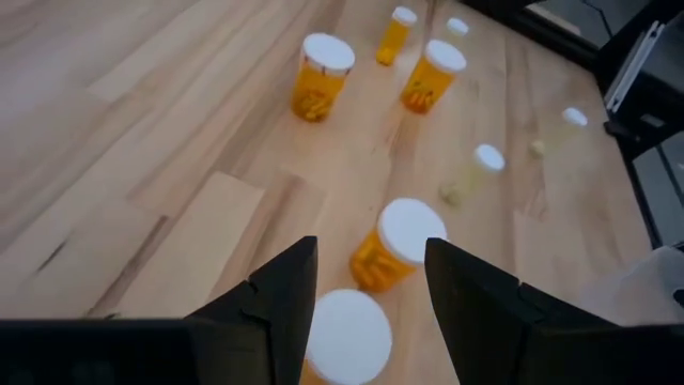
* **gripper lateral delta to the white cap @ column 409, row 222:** 3.2 centimeters to the right
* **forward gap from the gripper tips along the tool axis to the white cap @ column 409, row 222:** 10.8 centimeters
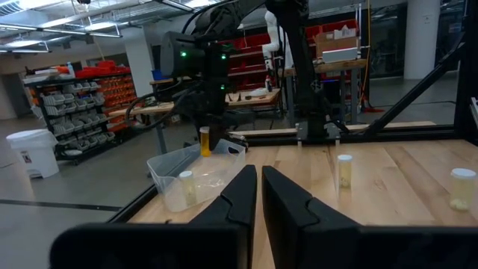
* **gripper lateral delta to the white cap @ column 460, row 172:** 32.5 centimeters to the right
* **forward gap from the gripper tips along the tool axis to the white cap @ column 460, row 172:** 23.0 centimeters
